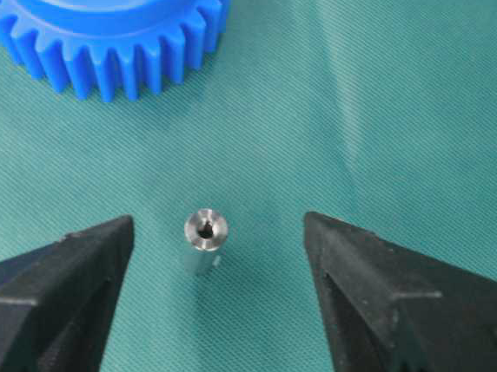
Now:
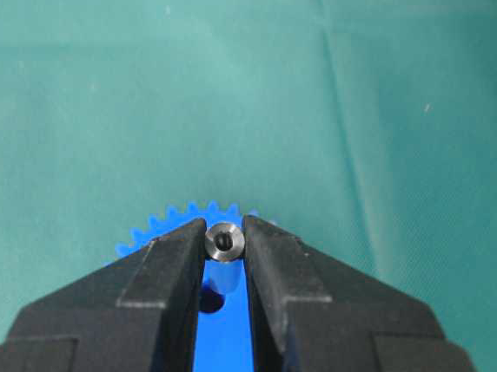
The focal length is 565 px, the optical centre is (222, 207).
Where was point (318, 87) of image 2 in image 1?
out of view
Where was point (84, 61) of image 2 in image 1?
out of view
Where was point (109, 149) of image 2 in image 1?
out of view
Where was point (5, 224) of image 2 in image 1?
out of view
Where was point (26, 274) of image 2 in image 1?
out of view
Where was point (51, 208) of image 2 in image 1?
out of view
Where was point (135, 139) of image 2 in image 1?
out of view
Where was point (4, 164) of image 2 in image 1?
out of view
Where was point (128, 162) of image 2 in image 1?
out of view
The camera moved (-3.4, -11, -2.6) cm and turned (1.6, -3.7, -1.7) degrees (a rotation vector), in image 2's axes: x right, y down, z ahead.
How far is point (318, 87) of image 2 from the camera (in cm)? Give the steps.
Match in image 1: out of view, so can't triangulate
Depth by eye ≈ 24.1 cm
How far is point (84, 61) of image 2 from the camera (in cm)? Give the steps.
Match in image 1: out of view, so can't triangulate
Depth by eye ≈ 24.4 cm
